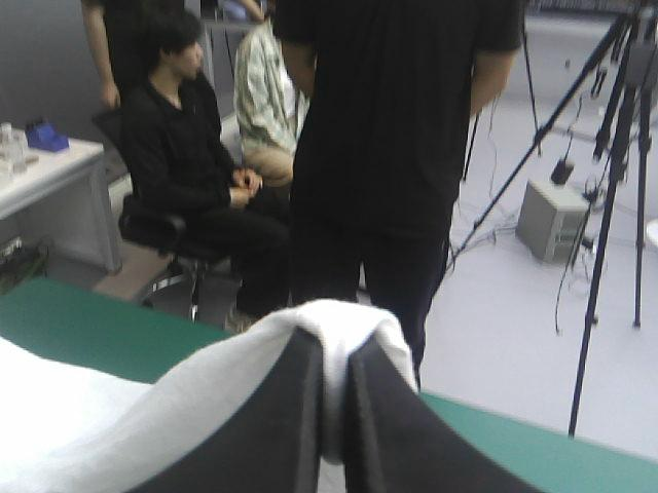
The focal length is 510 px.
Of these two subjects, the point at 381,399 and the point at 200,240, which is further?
the point at 200,240

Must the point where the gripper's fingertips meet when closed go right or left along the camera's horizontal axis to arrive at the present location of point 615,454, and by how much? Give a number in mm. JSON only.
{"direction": "right", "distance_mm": 396}

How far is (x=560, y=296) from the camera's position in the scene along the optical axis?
2.409 m

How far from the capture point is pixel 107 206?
2.348m

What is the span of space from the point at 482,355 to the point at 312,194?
1.240 m

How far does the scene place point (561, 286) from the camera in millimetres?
2477

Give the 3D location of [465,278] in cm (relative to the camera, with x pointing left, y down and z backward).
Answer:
(-67.8, 27.9, -251.9)

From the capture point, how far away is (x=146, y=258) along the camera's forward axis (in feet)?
8.335

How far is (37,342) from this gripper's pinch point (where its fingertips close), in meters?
0.906

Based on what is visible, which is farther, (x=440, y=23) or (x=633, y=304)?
(x=633, y=304)

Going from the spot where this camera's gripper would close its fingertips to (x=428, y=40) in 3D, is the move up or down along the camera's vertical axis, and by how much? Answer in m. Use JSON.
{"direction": "up", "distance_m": 0.373}

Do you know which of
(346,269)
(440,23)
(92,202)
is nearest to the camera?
(440,23)

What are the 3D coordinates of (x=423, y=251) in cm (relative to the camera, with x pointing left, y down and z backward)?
(-21.6, 6.5, -115.7)

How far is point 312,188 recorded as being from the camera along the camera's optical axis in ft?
3.807

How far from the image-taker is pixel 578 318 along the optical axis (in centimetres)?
225.2

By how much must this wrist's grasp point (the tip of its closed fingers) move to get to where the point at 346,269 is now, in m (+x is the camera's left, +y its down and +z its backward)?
(-0.046, 0.085, -1.140)

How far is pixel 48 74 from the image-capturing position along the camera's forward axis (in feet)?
8.364

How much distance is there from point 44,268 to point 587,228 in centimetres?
280.3

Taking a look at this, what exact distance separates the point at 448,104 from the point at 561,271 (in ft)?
6.232

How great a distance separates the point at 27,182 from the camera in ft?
6.210

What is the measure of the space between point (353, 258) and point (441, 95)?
0.447m

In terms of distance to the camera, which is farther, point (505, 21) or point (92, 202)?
point (92, 202)

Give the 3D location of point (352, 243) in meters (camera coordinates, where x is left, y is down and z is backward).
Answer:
(-0.057, 0.051, -1.203)

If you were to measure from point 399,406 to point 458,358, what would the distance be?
2.063m

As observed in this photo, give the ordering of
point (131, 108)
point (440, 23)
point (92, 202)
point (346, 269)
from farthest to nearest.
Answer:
point (92, 202) > point (131, 108) > point (346, 269) > point (440, 23)

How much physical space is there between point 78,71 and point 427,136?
2372 millimetres

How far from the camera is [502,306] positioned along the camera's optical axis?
91.83 inches
